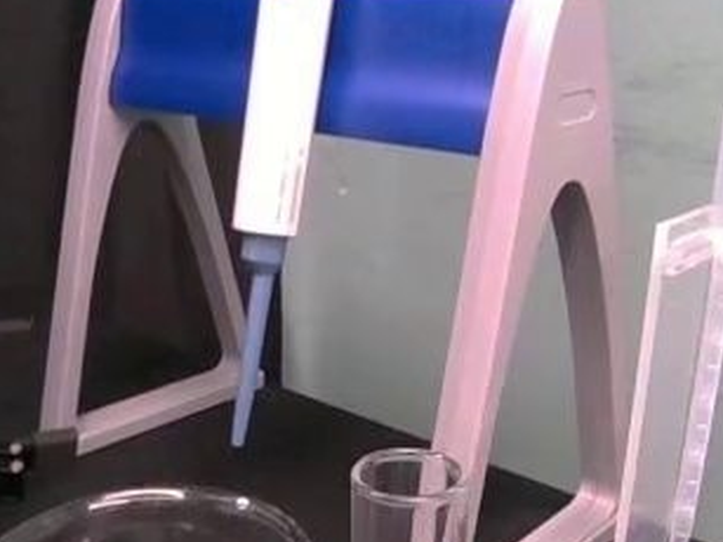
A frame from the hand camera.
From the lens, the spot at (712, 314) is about 335 millimeters away.
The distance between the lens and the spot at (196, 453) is 559 millimeters.
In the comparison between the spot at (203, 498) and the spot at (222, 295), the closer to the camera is the spot at (203, 498).
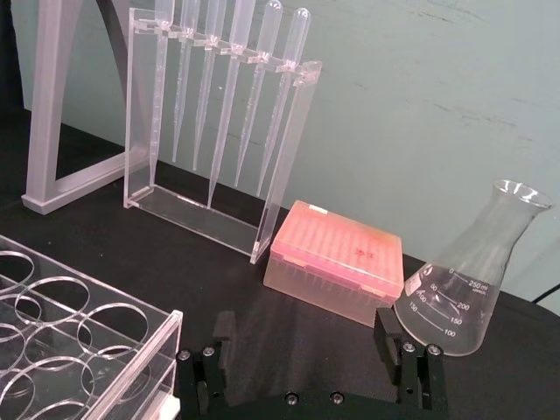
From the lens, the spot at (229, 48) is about 274 millimeters away.
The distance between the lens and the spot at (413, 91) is 610 millimeters.
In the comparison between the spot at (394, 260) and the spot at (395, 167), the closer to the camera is the spot at (394, 260).
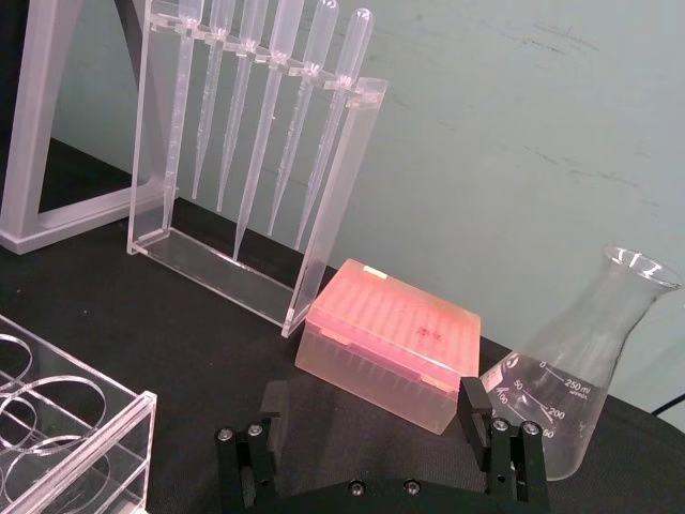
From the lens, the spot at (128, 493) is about 173 millimeters away.
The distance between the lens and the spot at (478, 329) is 309 millimeters.
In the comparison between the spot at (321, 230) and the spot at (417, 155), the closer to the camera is the spot at (321, 230).
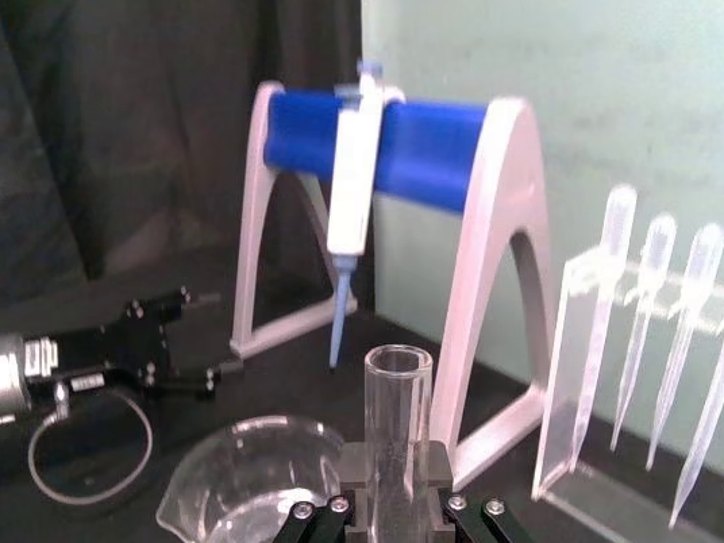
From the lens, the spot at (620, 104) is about 647 millimeters away.
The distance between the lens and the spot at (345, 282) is 420 millimeters.
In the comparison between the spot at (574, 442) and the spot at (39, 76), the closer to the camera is the spot at (574, 442).
